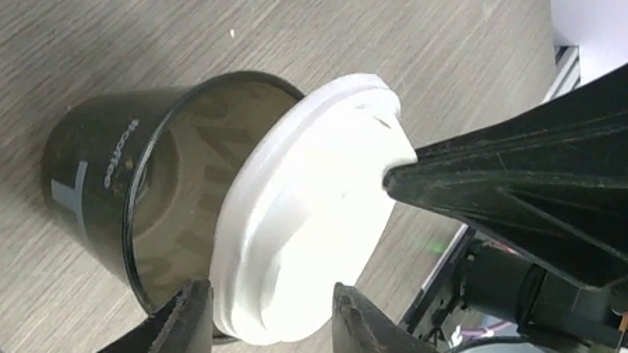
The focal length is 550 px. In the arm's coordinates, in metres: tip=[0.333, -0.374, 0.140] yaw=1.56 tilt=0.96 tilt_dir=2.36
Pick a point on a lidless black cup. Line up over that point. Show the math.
Lidless black cup: pixel (140, 163)
Going straight down, the gripper lands at: (270, 289)
Error right in the picture ≈ -0.015 m
Error up in the picture ≈ 0.032 m
Picture right, in the arm's axes = (cos(yaw), sin(yaw)) = (cos(1.56), sin(1.56)) = (0.011, 1.000)
Picture up, in the arm's axes = (-sin(yaw), cos(yaw)) = (-1.000, 0.011)
Move = error right × picture right + error up × picture up = -0.015 × (0.011, 1.000) + 0.032 × (-1.000, 0.011) = (-0.032, -0.015) m
Target = tip + move = (0.333, -0.374) + (-0.032, -0.015) = (0.301, -0.389) m
Distance to move = √((-0.032)² + (-0.015)²) = 0.035 m
Already lined up (within 0.02 m)? 0.035 ≥ 0.02, so no
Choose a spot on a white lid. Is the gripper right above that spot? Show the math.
White lid: pixel (307, 208)
Going straight down, the gripper lands at: (270, 289)
Error right in the picture ≈ 0.006 m
Error up in the picture ≈ 0.023 m
Picture right, in the arm's axes = (cos(yaw), sin(yaw)) = (cos(1.56), sin(1.56)) = (0.011, 1.000)
Picture up, in the arm's axes = (-sin(yaw), cos(yaw)) = (-1.000, 0.011)
Move = error right × picture right + error up × picture up = 0.006 × (0.011, 1.000) + 0.023 × (-1.000, 0.011) = (-0.023, 0.006) m
Target = tip + move = (0.333, -0.374) + (-0.023, 0.006) = (0.310, -0.368) m
Distance to move = √((-0.023)² + 0.006²) = 0.024 m
Lined up (within 0.02 m)? 0.024 ≥ 0.02, so no
